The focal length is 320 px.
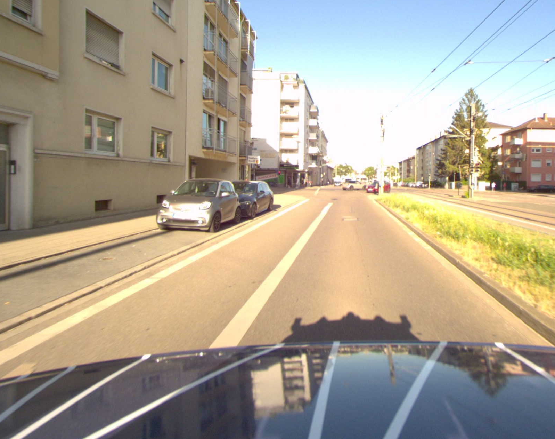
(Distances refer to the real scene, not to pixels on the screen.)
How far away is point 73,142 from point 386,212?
11.0m

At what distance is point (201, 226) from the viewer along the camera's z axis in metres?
9.42

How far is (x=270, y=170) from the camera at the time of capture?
2185 inches

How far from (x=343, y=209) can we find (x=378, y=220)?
5220 millimetres

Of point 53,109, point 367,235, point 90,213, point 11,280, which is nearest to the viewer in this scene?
point 11,280

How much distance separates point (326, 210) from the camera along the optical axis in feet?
53.1

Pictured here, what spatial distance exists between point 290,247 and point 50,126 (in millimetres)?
7519

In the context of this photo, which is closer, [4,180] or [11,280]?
[11,280]

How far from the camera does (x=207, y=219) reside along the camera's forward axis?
9.39 meters

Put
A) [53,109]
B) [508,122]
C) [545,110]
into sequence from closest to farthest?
[53,109]
[545,110]
[508,122]

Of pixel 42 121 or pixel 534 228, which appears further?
pixel 42 121

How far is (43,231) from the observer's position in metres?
10.0

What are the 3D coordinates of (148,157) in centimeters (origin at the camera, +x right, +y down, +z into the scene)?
(-506, -260, 1404)

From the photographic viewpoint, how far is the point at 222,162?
2504 cm

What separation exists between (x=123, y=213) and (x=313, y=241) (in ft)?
25.6

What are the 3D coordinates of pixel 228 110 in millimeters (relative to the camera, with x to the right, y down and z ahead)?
(-2886, -6896, 20207)

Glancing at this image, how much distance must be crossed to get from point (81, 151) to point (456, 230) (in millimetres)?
11219

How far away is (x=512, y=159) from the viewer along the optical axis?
56318 mm

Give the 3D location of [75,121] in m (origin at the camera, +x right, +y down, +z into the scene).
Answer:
(-5.89, -3.02, 10.64)

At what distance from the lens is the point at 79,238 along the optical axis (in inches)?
360

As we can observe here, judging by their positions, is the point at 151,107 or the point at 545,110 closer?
the point at 151,107

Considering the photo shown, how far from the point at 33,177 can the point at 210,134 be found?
11411 millimetres

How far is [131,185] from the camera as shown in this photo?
1325cm
